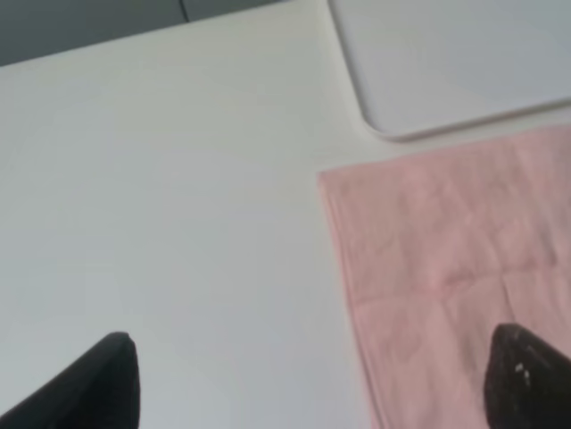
Q1. Can you tell if the spot at column 438, row 146 is closer to the camera than the spot at column 402, row 414?
A1. No.

Q2. How far is the spot at column 446, row 196 located from the spot at column 438, row 146? Round it. Answer in a sentence.
A2. My estimate is 0.06 metres.

Q3. What is the distance between the camera and the spot at column 420, row 287? Round it. Tell me briefly.
A3. Close to 0.42 metres.

Q4. Now determine: the spot at column 410, row 197 or the spot at column 202, row 107, which is farther from the camera? Tell me briefly.
A4. The spot at column 202, row 107, I'd say.

Q5. How far off is the spot at column 446, row 196 from whoever took this picture? Round it. Tell me briefly.
A5. About 0.46 metres from the camera.

Q6. Let me know the depth of the spot at column 136, row 280. Round it. Tell me briefly.
A6. About 0.44 metres from the camera.

Q7. Not the pixel distance, the real one: how far is the spot at column 202, row 107 from the spot at column 420, row 287? Round it. Tell me briefly.
A7. Looks like 0.28 metres.

